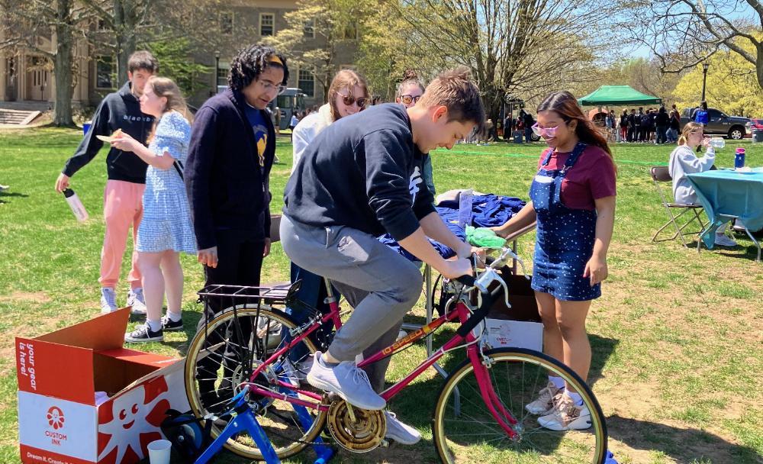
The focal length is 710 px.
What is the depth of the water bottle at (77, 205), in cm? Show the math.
Edges: (66, 188), (85, 221)
Physical size ≈ 29.6 cm
Apparent size = √((85 - 66)² + (221 - 188)²) = 38 px
Depth = focal length · physical size / apparent size = 710 · 29.6 / 38 = 553.1 cm
